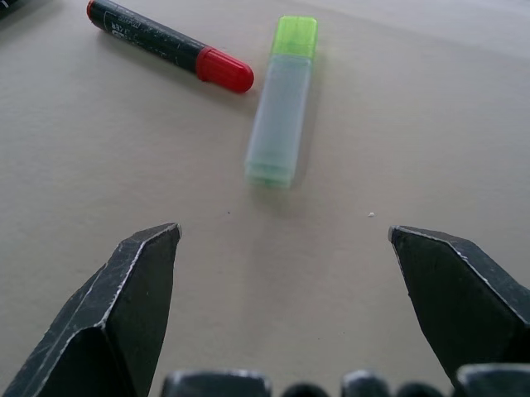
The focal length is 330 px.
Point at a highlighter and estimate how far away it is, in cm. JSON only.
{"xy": [271, 159], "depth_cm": 17.3}
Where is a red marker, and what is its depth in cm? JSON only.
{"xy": [214, 66], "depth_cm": 20.0}
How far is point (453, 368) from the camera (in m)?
0.073
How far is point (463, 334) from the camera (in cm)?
6.8
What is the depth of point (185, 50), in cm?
20.5
